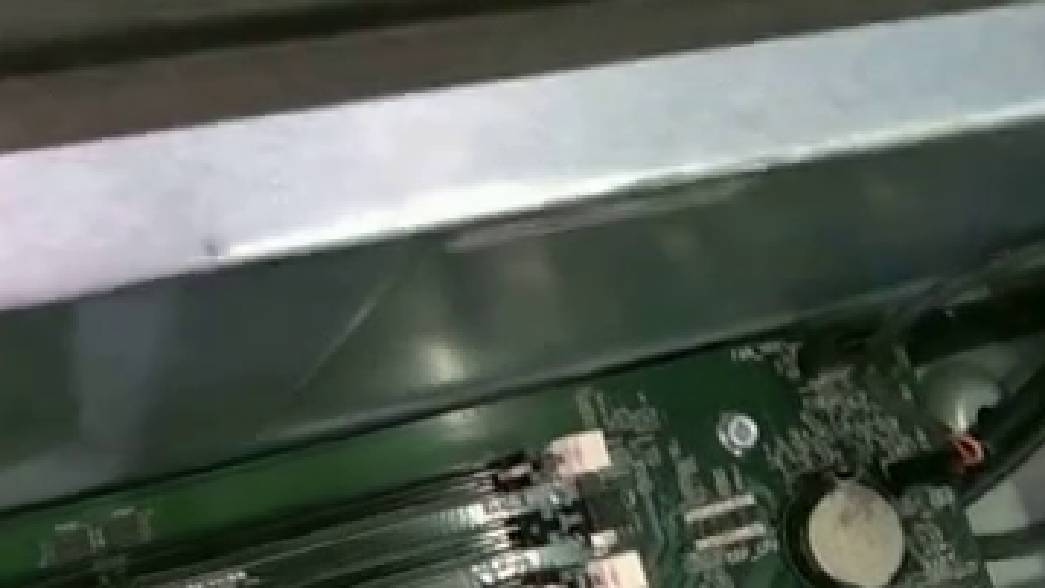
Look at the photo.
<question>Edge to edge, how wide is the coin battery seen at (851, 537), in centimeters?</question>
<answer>approx. 2.1 centimeters</answer>
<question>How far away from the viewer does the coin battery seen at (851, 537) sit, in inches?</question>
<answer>approx. 8.3 inches</answer>
